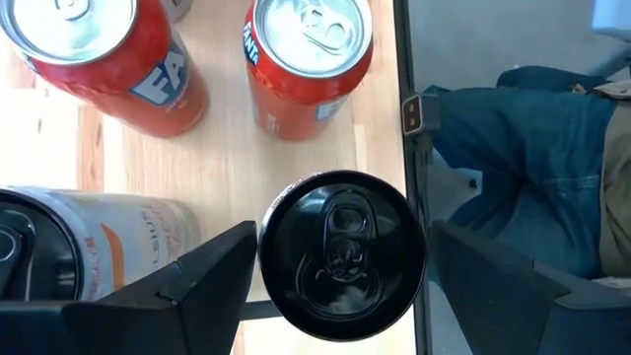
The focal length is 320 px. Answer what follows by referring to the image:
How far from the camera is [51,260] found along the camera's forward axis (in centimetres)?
9.4

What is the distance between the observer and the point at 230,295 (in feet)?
0.268

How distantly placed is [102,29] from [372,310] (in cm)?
15.4

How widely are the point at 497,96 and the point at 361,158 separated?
0.508 m

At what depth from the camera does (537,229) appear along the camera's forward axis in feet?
2.170

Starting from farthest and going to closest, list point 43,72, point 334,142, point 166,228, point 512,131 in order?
point 512,131 → point 334,142 → point 166,228 → point 43,72

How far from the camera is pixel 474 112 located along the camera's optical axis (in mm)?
743

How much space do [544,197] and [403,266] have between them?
28.78 inches

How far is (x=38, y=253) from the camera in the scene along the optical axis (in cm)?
9.3

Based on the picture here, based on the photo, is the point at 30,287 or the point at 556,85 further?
the point at 556,85

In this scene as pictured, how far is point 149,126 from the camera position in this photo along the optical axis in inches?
8.21

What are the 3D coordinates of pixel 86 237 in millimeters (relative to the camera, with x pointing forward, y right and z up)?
(100, -73, -18)

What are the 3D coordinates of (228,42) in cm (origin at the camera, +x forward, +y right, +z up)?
(26.2, -7.4, 11.3)

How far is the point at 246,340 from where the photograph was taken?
34.1 centimetres

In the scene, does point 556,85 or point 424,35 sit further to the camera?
point 424,35

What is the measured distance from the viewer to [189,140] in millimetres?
251

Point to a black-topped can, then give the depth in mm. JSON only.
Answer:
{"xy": [340, 271], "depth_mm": 104}

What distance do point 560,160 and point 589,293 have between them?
0.741 m
